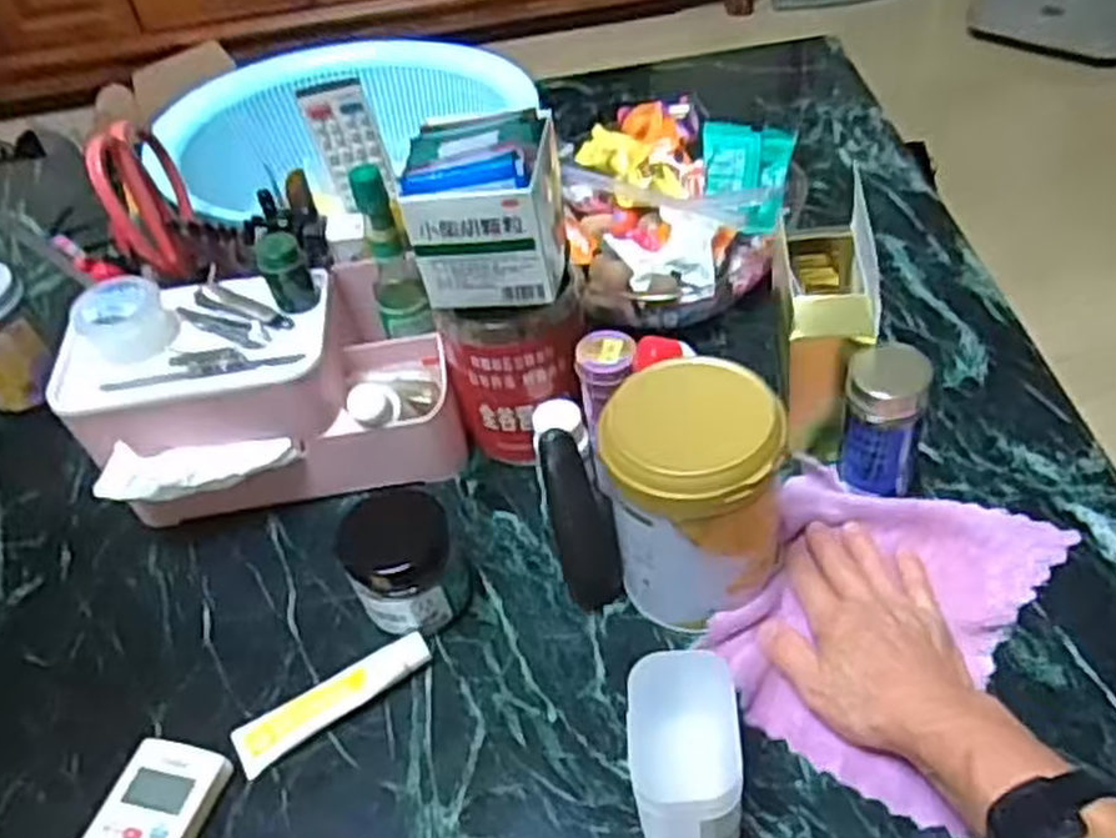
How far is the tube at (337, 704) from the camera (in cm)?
58.3
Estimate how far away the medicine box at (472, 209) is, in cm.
57.5
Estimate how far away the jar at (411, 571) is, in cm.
60.0
